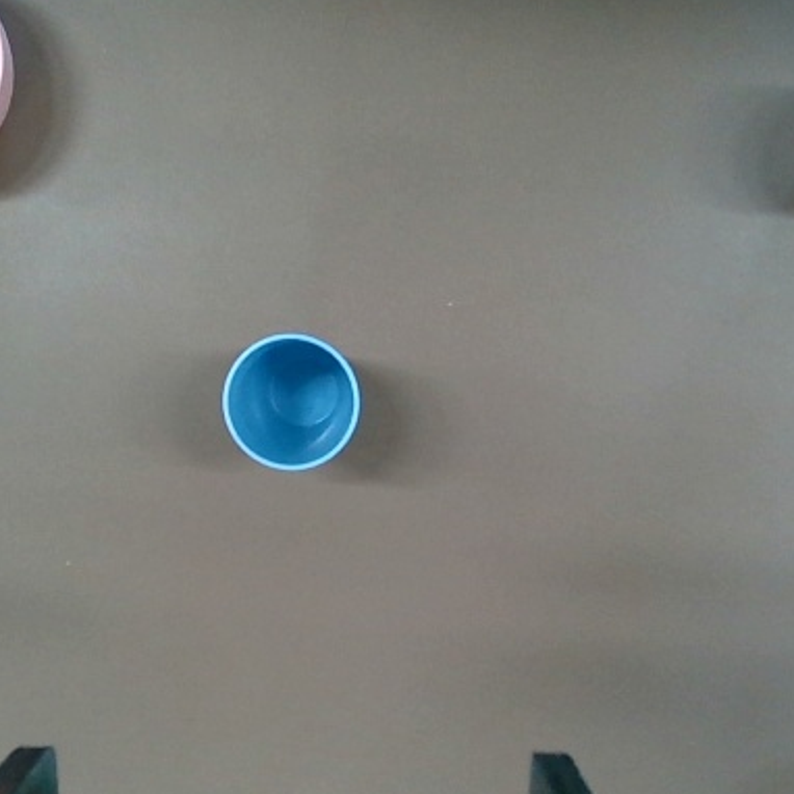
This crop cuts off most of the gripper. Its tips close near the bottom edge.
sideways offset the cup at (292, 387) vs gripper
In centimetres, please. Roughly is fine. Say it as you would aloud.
Three centimetres to the left.

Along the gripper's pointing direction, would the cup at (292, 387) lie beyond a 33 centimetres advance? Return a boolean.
True

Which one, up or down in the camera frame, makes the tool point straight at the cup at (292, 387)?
Up.

